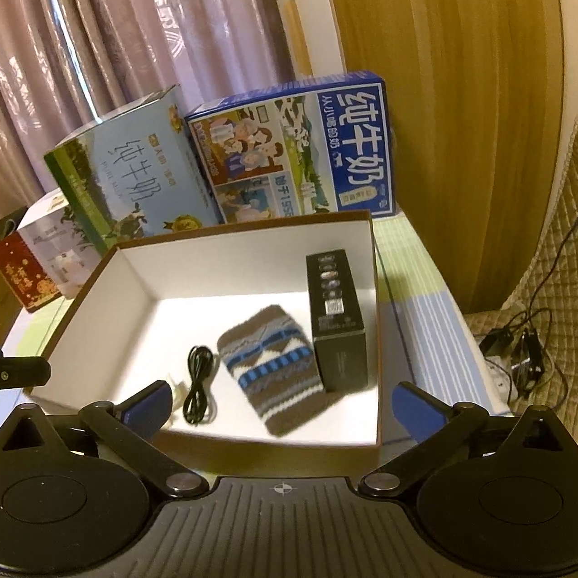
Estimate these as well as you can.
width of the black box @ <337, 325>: 4cm
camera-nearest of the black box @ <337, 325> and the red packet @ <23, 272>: The black box
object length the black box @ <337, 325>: 14cm
